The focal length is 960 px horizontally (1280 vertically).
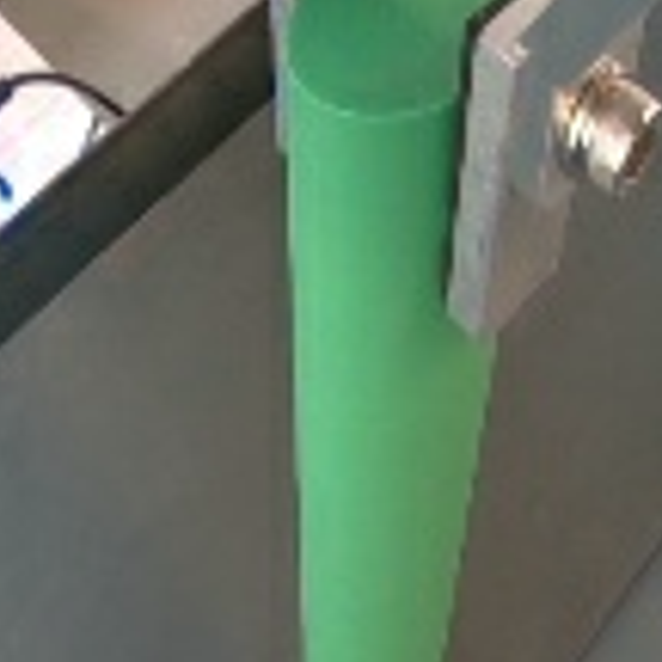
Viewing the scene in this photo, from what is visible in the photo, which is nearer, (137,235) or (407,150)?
(407,150)

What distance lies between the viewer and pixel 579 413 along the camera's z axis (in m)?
0.385

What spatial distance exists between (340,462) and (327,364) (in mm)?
19

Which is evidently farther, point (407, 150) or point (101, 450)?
point (101, 450)

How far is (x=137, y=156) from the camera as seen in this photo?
33.8cm

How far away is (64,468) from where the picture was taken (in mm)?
300

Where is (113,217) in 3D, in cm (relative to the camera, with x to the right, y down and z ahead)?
(-7.3, -2.8, 32.5)

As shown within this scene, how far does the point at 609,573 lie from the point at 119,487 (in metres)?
0.206

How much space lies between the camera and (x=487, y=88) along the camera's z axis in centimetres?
12.4

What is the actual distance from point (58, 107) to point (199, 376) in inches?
11.55

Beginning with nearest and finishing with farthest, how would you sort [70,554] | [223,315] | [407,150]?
1. [407,150]
2. [70,554]
3. [223,315]

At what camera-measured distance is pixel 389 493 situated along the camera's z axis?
180 mm

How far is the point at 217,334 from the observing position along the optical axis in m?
0.322

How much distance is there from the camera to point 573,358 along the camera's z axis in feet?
1.260

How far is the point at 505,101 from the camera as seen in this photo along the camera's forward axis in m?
0.122

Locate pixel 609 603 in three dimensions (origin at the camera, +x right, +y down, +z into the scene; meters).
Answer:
(0.116, 0.085, 0.394)

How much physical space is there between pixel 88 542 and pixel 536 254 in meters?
0.205

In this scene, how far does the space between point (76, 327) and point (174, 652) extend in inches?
3.39

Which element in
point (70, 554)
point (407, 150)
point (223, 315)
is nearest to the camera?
point (407, 150)

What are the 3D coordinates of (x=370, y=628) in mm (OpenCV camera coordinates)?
(9, 48, 204)

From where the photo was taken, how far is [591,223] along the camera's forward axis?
1.271 ft

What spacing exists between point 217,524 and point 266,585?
2.4 cm

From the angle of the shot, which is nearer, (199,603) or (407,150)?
(407,150)
